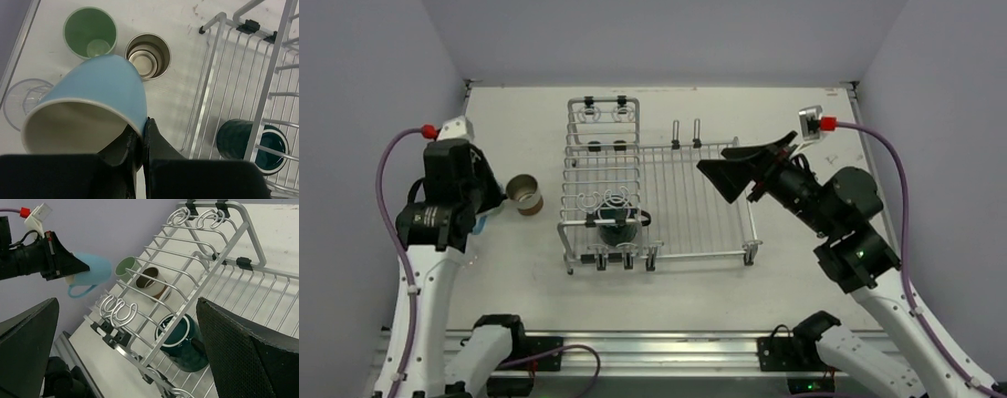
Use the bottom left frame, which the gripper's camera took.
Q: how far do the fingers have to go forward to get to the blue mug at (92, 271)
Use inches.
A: 10.0 inches
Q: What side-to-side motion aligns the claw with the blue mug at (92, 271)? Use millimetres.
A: 80 millimetres left
